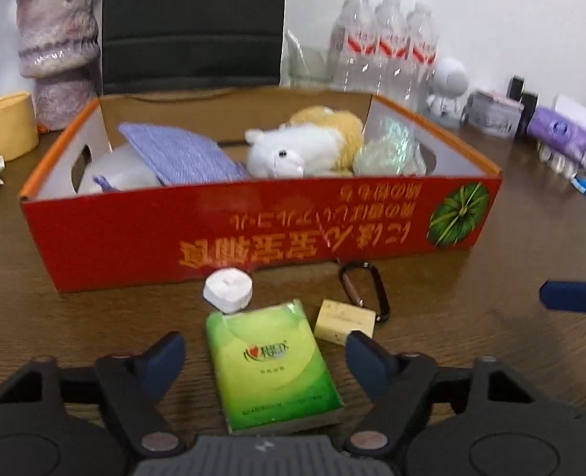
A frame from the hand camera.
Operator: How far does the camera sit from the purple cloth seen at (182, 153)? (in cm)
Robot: 24.8 centimetres
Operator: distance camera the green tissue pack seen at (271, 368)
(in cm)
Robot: 15.0 centimetres
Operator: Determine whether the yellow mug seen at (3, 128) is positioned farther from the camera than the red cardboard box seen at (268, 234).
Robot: yes
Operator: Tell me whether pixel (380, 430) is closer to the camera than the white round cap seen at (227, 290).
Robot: yes
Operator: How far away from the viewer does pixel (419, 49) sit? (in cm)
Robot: 55.0 centimetres
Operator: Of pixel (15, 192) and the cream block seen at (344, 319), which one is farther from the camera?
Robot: pixel (15, 192)
